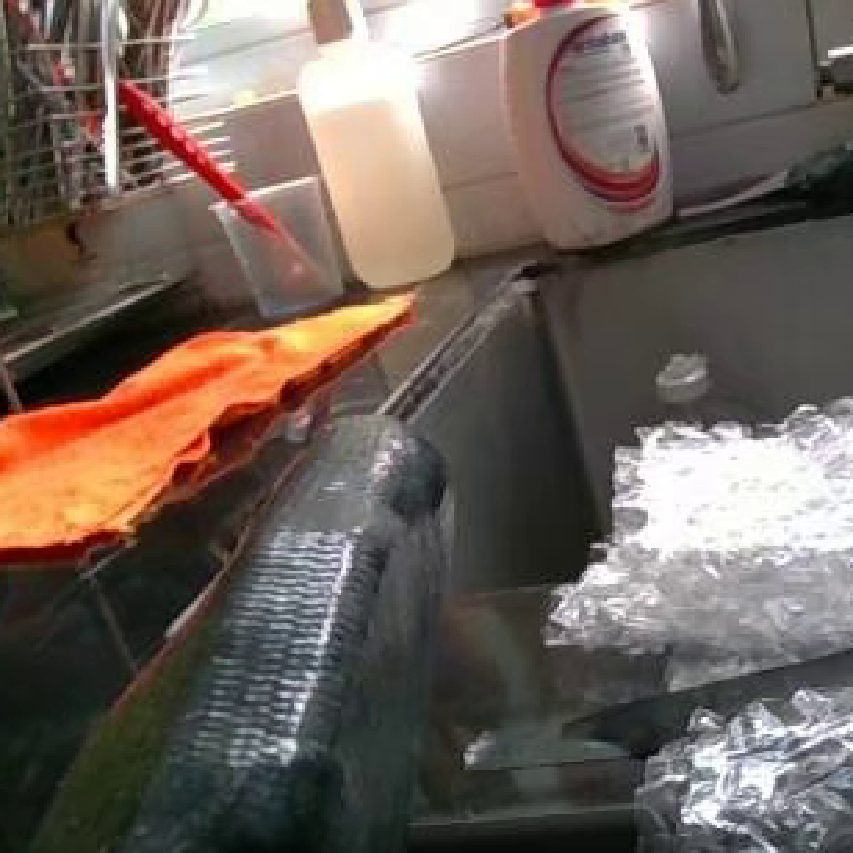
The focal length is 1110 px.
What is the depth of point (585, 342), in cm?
65.8
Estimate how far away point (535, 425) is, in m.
0.597
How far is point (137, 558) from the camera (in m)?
0.341
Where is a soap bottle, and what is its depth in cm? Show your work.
Pixel: (358, 84)
Edge pixels: (308, 124), (416, 98)
Apparent size = √((416 - 308)² + (124 - 98)²) = 111 px
Physical size ≈ 6.7 cm
Depth = focal length × physical size / apparent size = 1110 × 6.7 / 111 = 67.0 cm
